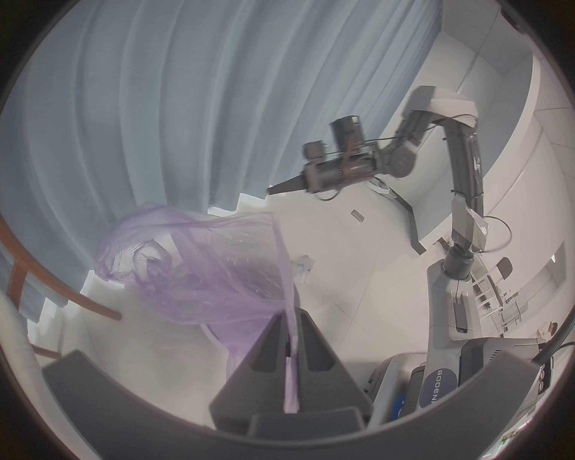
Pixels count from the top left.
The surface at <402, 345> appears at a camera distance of 57.0 cm.
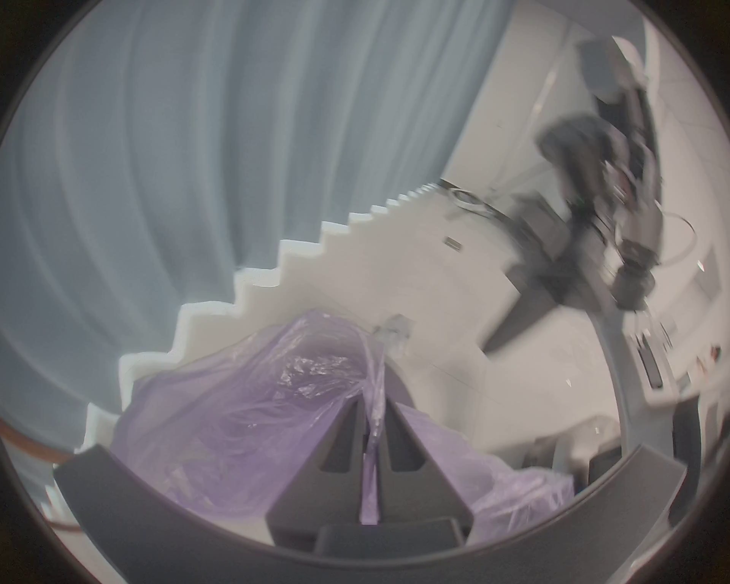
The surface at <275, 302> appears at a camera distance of 55.4 cm.
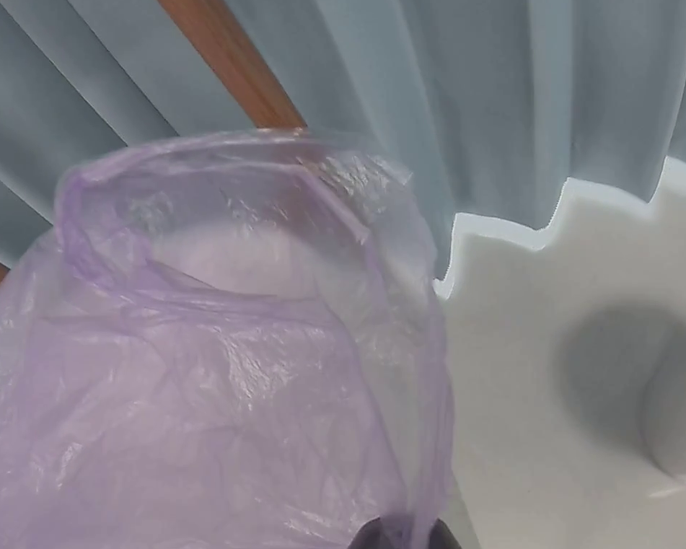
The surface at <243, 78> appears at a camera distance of 17.5 cm.
